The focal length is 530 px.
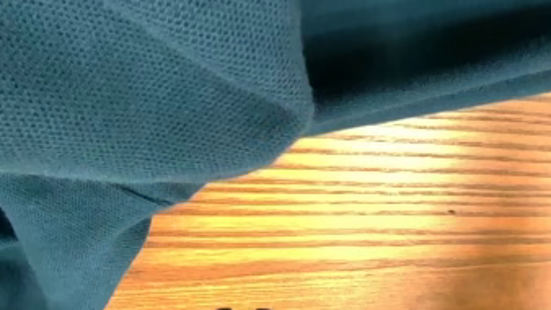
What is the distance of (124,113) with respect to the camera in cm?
11.3

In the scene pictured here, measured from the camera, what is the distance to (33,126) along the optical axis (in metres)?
0.107

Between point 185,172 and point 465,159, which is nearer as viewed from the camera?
point 185,172

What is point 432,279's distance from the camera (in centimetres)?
31.5

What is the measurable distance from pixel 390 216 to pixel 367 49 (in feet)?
0.342

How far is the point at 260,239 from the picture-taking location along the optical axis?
0.252 meters

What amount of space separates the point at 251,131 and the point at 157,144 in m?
0.022

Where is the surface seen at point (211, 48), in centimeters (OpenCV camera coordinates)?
(-1.3, -2.1, 10.2)

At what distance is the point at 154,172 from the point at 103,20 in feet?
0.119

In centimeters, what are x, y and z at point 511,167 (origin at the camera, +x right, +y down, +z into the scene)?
(11.3, 0.6, 26.0)

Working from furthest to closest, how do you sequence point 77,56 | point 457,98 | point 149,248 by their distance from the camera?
point 149,248
point 457,98
point 77,56

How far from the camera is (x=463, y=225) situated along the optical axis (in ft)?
0.932

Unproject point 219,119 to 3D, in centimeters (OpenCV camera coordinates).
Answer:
(-1.3, -0.8, 11.9)

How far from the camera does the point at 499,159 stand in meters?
0.254

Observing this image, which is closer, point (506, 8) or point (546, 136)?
point (506, 8)

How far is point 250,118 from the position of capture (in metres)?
0.120

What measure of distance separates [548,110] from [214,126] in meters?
0.181

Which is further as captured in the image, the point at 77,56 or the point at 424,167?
the point at 424,167

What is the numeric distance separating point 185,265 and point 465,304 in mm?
193

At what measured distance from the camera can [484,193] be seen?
0.270m

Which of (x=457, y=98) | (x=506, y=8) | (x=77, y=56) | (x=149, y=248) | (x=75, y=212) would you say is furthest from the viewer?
(x=149, y=248)

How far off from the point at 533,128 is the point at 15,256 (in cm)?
22.5

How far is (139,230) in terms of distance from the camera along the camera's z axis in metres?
0.181
